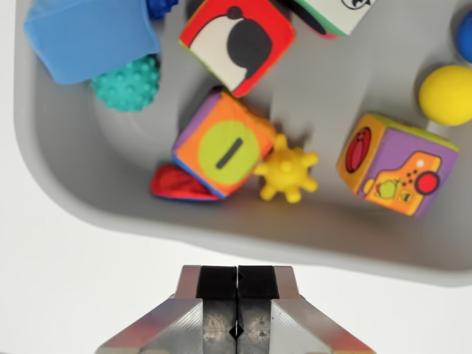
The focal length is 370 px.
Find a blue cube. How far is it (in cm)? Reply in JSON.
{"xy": [93, 35], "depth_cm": 31.0}
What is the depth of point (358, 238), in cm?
39.0
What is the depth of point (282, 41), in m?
0.331
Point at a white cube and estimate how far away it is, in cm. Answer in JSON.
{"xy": [335, 14], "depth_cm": 32.6}
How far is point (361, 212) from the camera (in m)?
0.446
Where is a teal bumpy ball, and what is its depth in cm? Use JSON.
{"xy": [130, 83], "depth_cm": 36.2}
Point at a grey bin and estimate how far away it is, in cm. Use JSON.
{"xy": [88, 199], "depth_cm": 35.7}
